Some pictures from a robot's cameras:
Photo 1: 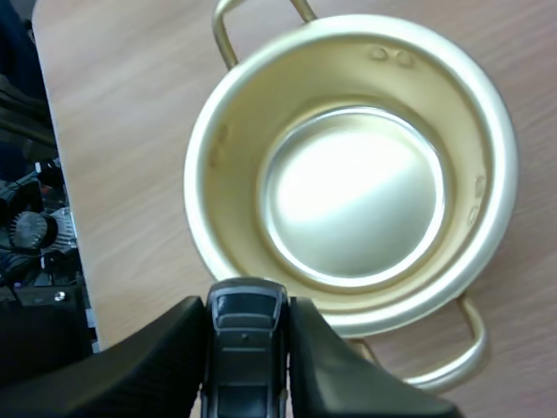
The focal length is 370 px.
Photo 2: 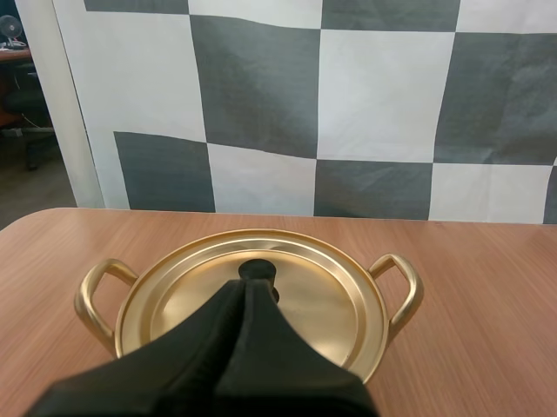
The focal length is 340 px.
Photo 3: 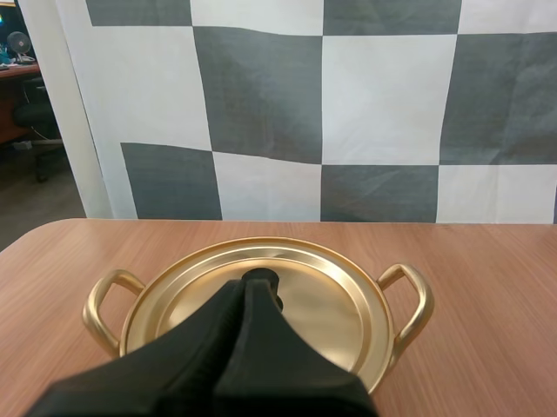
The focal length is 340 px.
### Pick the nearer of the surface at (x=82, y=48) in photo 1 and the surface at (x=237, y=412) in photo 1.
the surface at (x=237, y=412) in photo 1

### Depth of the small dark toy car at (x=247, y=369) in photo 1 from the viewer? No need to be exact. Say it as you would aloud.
ninety-eight millimetres

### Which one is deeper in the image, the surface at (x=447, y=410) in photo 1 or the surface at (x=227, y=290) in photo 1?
the surface at (x=227, y=290) in photo 1

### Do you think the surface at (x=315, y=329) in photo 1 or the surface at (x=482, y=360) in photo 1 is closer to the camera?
the surface at (x=315, y=329) in photo 1

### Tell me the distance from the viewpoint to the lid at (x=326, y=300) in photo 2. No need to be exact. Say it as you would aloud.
two hundred twenty-eight millimetres

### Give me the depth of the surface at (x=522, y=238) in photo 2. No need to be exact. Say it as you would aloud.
four hundred twenty-nine millimetres

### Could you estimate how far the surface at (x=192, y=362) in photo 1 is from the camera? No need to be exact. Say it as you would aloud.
ninety-eight millimetres

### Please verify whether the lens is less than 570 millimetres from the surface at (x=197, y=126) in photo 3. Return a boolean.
true

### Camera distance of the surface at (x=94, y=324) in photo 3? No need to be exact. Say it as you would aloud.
one hundred ninety-two millimetres

